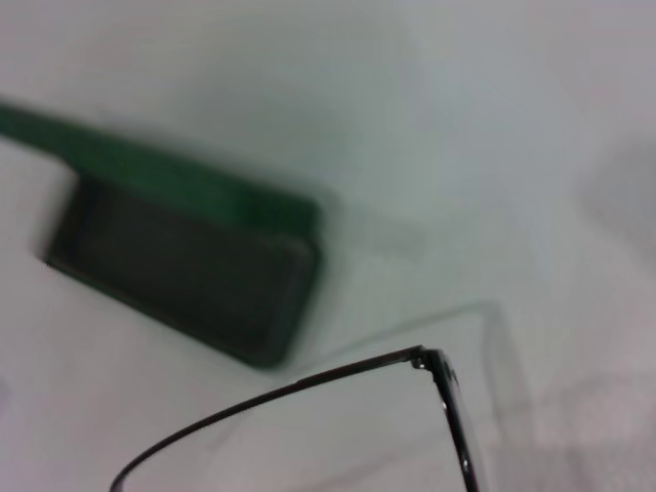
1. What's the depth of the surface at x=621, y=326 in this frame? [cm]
~25.8 cm.
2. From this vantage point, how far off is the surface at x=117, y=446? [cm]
~33.1 cm.
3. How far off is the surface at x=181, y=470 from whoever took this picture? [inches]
~12.2 in.
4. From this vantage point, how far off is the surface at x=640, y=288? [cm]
~25.9 cm.
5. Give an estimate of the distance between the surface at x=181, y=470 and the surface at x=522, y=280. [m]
~0.189 m.
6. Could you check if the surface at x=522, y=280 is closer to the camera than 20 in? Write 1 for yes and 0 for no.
1
